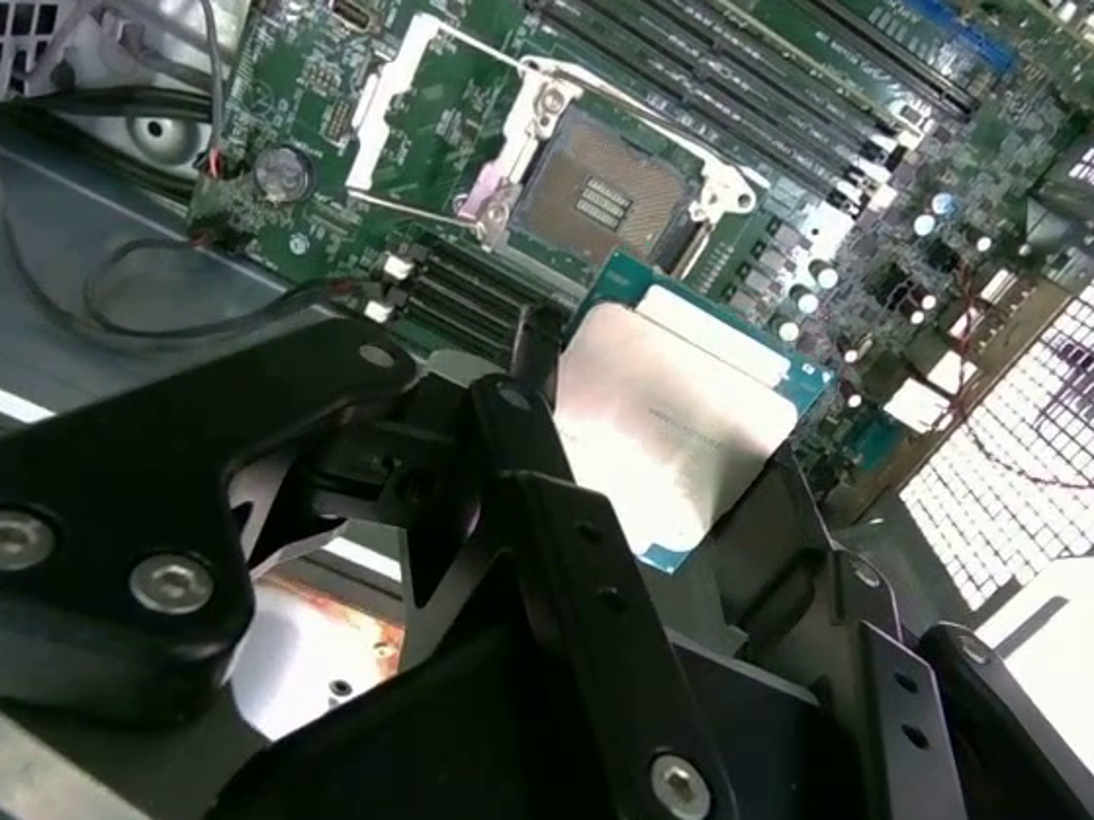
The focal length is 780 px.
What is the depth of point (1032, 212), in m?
0.301
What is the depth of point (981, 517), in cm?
27.3
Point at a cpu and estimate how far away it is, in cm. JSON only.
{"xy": [682, 415], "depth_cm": 14.5}
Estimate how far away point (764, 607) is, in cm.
13.0
